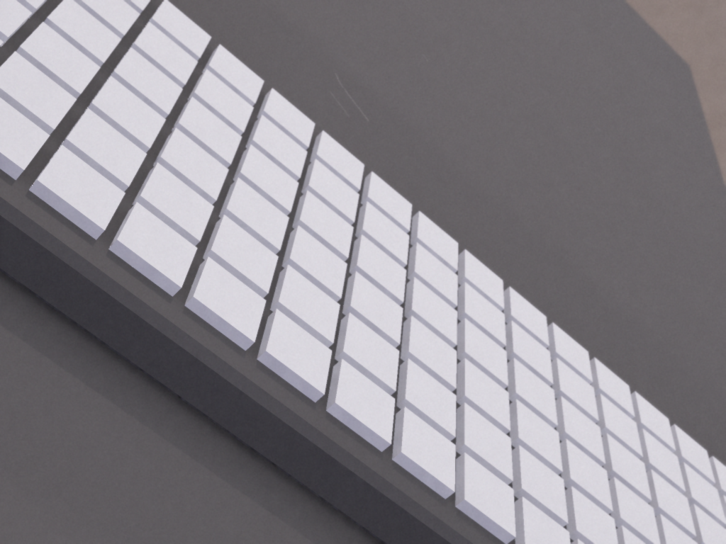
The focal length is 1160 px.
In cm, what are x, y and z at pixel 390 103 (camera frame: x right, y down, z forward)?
(1.0, -6.4, 44.1)

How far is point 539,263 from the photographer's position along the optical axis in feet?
1.449

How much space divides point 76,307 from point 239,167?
0.075m

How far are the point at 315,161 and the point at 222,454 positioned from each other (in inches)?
4.18

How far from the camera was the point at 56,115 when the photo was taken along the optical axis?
24.1 centimetres

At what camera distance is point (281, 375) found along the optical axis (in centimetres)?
24.2

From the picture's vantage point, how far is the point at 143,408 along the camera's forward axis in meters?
0.228

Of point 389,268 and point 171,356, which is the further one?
point 389,268

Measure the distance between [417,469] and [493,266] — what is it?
0.164 metres

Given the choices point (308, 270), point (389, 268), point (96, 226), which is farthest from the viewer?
point (389, 268)

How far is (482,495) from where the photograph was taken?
262 millimetres

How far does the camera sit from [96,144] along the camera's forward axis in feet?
0.804

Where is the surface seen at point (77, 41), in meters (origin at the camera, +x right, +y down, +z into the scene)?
(-0.066, -0.053, 0.268)

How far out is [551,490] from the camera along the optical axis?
11.30 inches

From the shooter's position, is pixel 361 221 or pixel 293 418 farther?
pixel 361 221

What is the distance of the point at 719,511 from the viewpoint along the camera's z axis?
0.356 metres

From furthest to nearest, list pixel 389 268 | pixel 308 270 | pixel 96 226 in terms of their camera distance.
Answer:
pixel 389 268 → pixel 308 270 → pixel 96 226

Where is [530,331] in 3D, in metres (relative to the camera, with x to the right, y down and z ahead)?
(0.050, 0.018, 0.345)

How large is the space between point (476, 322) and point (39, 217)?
140 mm

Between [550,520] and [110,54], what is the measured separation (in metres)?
0.155

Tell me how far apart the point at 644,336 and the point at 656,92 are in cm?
43.0

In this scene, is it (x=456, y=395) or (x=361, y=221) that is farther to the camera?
(x=361, y=221)

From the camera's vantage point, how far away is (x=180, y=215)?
0.819 ft
